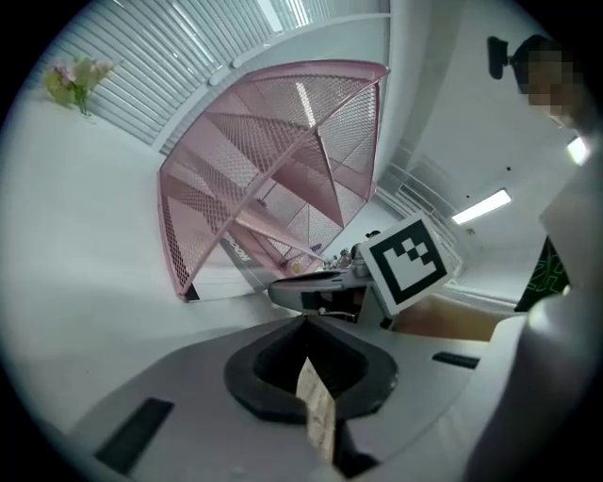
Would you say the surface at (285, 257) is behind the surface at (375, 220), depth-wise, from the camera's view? no
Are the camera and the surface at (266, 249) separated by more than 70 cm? no
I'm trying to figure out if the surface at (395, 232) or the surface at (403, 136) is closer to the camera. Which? Closer: the surface at (395, 232)
